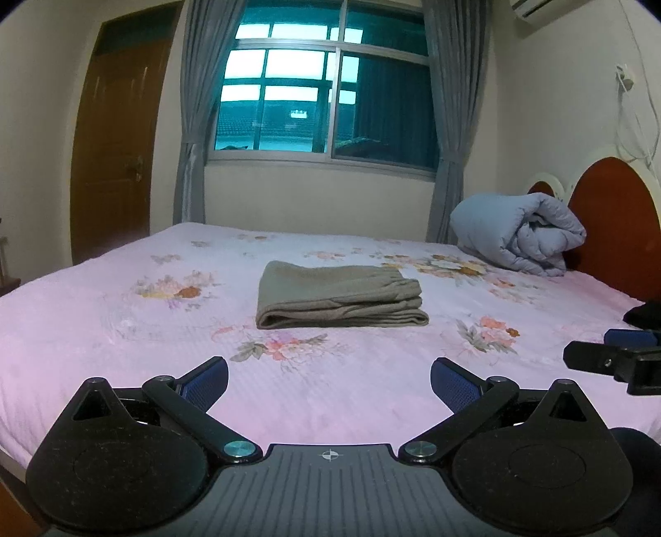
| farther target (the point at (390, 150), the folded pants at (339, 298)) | point at (390, 150) |
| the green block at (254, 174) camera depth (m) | not in this picture |
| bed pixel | (124, 331) |
